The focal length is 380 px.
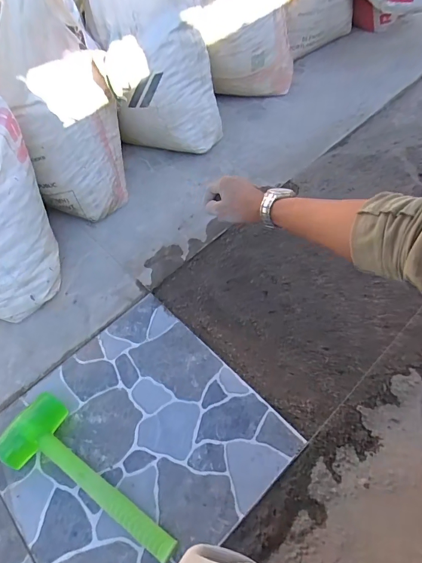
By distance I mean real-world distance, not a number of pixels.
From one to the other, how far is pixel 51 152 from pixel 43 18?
0.222m

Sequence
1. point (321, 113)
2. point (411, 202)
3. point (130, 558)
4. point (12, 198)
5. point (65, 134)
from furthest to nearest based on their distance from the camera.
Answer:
point (321, 113) > point (65, 134) > point (12, 198) > point (130, 558) > point (411, 202)

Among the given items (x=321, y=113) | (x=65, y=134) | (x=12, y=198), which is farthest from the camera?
(x=321, y=113)

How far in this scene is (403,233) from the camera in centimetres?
41.7

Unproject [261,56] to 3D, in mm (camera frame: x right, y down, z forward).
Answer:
(127, -570, 949)

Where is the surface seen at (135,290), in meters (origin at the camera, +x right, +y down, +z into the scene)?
(-0.157, 0.018, 0.783)

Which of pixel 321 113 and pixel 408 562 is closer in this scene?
pixel 408 562

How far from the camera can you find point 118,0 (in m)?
0.720

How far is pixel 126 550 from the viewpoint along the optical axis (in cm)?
54.5

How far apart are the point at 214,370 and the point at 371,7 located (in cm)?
114.5

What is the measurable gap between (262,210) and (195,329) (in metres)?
0.278

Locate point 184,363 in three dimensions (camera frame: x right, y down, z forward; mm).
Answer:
(-48, 149, 688)

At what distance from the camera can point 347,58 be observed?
3.759ft

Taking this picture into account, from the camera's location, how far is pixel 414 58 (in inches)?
45.30

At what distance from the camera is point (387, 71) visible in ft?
3.781

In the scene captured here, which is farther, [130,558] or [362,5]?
[362,5]

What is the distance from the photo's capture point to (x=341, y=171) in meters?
0.901

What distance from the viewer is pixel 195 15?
853mm

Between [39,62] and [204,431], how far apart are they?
0.702 meters

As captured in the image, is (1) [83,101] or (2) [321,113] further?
(2) [321,113]

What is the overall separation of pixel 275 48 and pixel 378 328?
29.16 inches

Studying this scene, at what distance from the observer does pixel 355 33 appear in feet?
3.821

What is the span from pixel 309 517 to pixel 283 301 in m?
0.361
